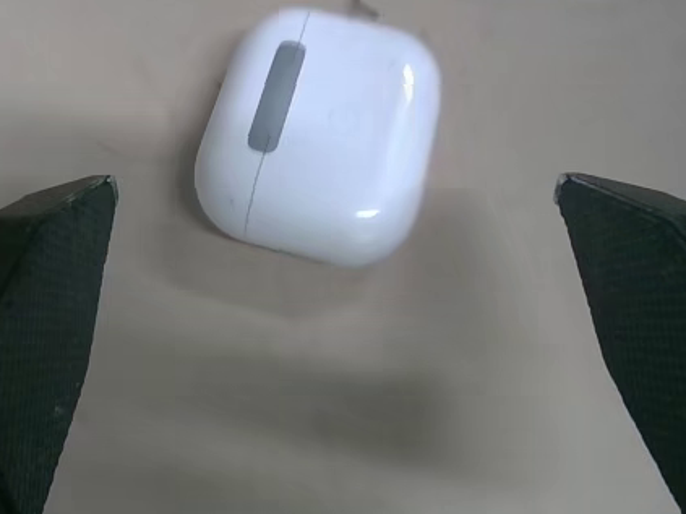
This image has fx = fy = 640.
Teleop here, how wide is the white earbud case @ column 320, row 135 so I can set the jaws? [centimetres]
Somewhere near 4 centimetres.

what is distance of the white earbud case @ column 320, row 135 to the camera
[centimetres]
Its depth is about 12 centimetres.

